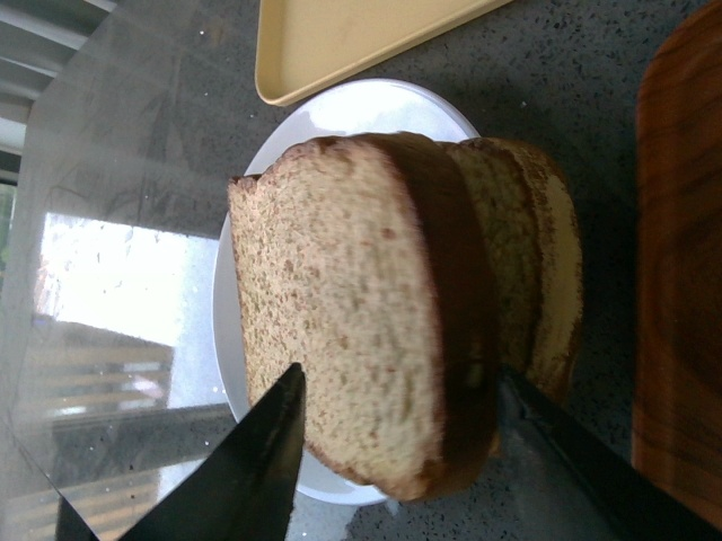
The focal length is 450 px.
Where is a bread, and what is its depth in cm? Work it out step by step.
Pixel: (367, 286)
Edges: (350, 138), (388, 494)
Size in pixels = √((388 − 350)² + (494 − 138)²) = 358 px
True size ≈ 9.7 cm
Depth = focal length × true size ÷ size in pixels = 450 × 9.7 ÷ 358 = 12.2 cm
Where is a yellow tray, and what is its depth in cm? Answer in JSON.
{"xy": [314, 42], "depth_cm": 29.0}
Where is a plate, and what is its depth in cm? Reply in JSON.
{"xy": [381, 106], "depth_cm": 21.4}
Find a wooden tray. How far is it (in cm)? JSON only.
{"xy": [678, 399], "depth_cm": 13.6}
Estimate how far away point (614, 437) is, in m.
0.148
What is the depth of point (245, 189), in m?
0.181
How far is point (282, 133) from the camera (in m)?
0.259
